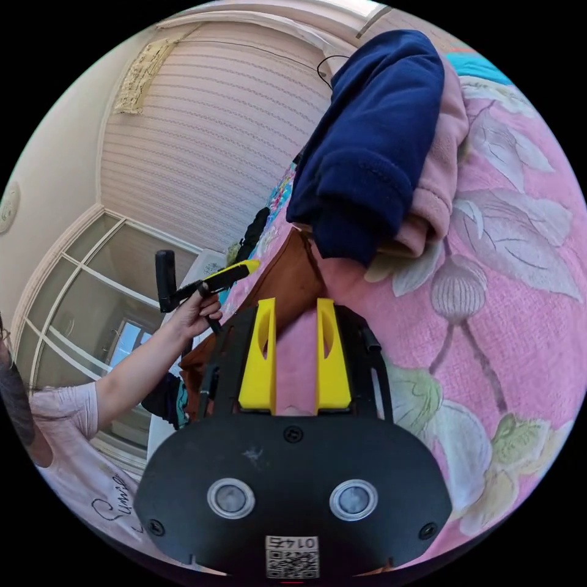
Euclidean distance pixel <285, 339> to pixel <177, 417> (metres)	0.960
pixel <285, 339> or pixel <232, 206> nearer camera	pixel <285, 339>
direct distance pixel <421, 204>–pixel <232, 206> (metres)	1.833
